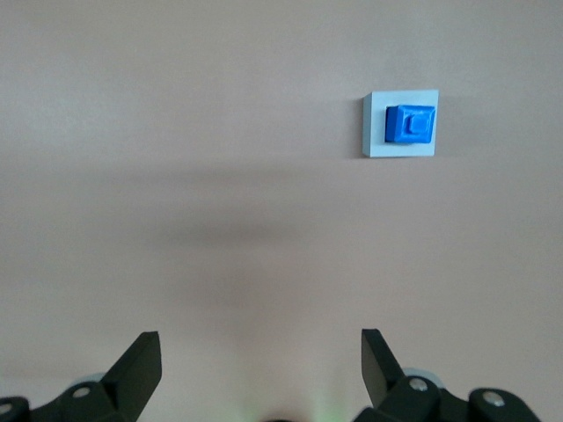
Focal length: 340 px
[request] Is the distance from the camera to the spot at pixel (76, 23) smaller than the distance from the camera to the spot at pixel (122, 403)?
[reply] No
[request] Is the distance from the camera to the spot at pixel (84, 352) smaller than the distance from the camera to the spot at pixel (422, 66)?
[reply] No
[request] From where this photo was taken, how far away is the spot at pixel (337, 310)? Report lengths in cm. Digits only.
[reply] 63.0
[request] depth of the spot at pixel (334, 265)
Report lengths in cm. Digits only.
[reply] 61.3
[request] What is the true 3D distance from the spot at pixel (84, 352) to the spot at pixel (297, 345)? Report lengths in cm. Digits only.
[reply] 44.0
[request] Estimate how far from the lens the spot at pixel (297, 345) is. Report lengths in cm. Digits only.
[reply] 65.1
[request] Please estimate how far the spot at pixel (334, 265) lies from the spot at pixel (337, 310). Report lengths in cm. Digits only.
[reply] 8.9
